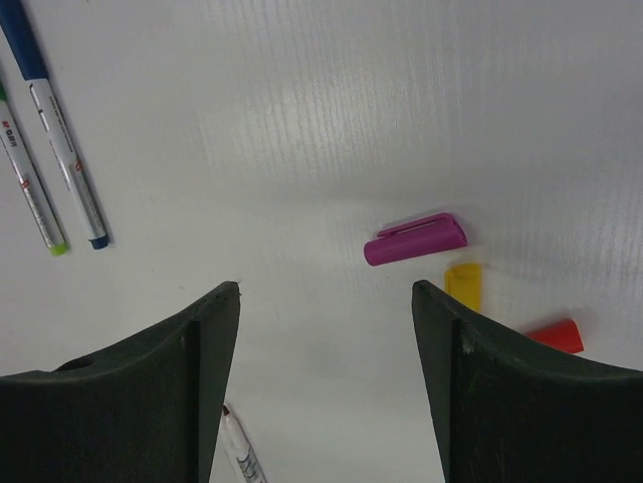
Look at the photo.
Which of the image's two halves, right or left, should you print if you want the blue-ended pen near (65, 155) in the print?
left

With x increasing to the right across the image, is the x-coordinate of the blue-ended pen near (65, 155) less than that of the red cap near (561, 336)?
yes

With the least rotation, the arm should get the red cap near (561, 336) off the edge of the image. Should the camera yaw right or left?
left

Coming at the yellow cap near (463, 279) from the side opposite the gripper: is that from the right or left in the image?
right

If the image were rotated by four quarter turns, would the magenta cap near (436, 233) sit on the left or right?
right

To get the yellow cap near (463, 279) sharp after focusing on the white pen near (239, 448), would the focus have to move farther out?
no

